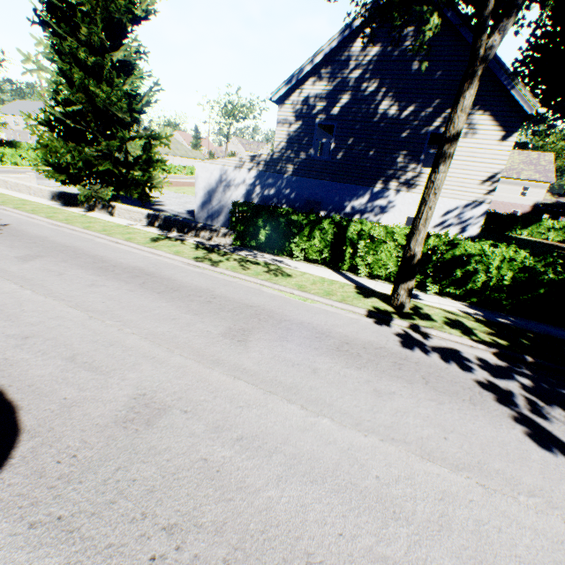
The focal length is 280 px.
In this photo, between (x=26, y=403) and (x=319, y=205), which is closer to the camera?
(x=26, y=403)

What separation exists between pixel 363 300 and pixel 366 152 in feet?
25.3

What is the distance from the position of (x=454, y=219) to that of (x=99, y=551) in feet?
47.7

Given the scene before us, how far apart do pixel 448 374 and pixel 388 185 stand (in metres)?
9.51

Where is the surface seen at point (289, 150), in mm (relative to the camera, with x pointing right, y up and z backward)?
(338, 6745, -14438)

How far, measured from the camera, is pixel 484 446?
15.1ft

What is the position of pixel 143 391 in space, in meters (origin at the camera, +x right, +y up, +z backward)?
(-2.34, -1.84, -4.76)

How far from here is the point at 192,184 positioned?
37.8m

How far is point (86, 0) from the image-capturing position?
12.4 meters

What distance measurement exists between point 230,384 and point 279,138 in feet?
43.0

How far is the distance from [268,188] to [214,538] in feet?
48.3

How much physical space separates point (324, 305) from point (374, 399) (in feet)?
12.9

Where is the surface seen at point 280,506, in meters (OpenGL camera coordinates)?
(-0.03, -2.70, -3.41)

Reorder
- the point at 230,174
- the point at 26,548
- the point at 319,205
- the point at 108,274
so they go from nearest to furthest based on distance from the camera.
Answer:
the point at 26,548 < the point at 108,274 < the point at 230,174 < the point at 319,205

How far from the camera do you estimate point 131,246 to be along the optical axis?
38.4 ft

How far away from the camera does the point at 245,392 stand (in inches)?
198

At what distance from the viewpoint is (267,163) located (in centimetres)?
1510

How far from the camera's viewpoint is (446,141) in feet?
24.0

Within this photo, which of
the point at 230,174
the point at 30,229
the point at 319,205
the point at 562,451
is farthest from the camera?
the point at 319,205

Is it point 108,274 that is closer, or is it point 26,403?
point 26,403

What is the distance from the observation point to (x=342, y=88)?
12.7 m

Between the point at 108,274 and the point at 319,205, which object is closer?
the point at 108,274

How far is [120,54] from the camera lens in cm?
1370
